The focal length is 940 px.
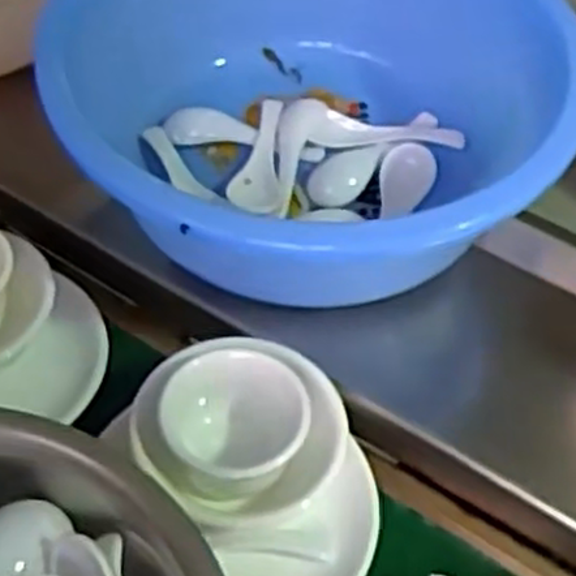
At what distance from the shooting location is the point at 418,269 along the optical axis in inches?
22.85

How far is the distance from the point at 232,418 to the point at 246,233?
12.4cm

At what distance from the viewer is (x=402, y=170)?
2.061 ft

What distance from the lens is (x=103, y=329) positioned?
22.96 inches

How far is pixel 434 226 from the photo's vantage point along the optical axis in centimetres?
47.2

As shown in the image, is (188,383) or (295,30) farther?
(295,30)

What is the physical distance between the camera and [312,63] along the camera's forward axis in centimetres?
71.8

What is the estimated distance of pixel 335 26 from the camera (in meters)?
0.701

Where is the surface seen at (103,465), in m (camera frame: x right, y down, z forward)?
(-0.076, 0.073, 0.394)

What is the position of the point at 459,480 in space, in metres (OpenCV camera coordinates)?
(0.097, 0.108, 0.538)

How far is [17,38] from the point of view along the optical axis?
2.084ft

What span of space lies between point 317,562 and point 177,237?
21.1 centimetres

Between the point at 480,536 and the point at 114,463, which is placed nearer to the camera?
the point at 114,463

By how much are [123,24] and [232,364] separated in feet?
0.906

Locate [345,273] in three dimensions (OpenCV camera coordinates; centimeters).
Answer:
(3.5, -1.0, 56.9)

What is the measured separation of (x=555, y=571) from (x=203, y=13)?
0.439 m

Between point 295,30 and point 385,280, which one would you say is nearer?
point 385,280

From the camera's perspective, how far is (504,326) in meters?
0.581

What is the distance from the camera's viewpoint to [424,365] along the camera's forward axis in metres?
0.569

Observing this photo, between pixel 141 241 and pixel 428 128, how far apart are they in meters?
0.221

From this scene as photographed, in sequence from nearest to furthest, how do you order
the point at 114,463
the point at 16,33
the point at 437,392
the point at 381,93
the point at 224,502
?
the point at 114,463 < the point at 224,502 < the point at 437,392 < the point at 16,33 < the point at 381,93

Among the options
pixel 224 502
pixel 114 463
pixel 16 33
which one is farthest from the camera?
pixel 16 33
